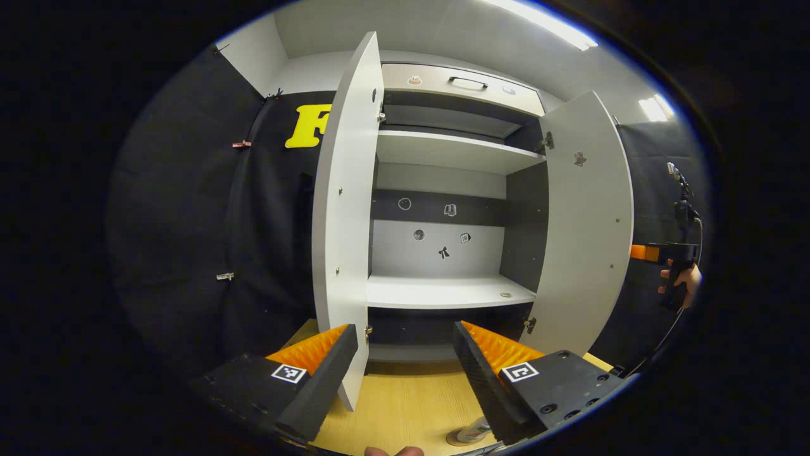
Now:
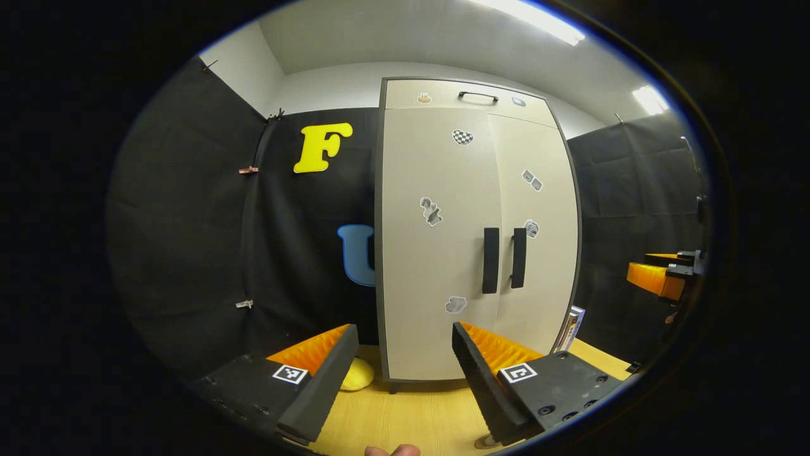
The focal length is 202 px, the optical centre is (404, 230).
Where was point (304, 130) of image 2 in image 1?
[299, 109]
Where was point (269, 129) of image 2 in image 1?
[266, 107]
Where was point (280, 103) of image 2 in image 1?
[280, 84]
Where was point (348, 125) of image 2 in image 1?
hidden
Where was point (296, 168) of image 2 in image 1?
[287, 144]
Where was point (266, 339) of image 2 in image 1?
[245, 313]
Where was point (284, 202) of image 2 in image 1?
[272, 176]
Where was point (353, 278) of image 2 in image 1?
hidden
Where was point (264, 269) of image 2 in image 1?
[247, 242]
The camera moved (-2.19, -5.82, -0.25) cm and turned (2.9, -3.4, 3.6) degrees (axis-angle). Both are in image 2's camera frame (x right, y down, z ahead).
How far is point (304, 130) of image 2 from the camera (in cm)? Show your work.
In image 1: (299, 109)
Lens distortion: too large to triangulate
Depth by eye ≈ 85.1 cm
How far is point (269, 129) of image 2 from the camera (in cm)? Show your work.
In image 1: (266, 107)
Lens distortion: too large to triangulate
Depth by eye ≈ 78.5 cm
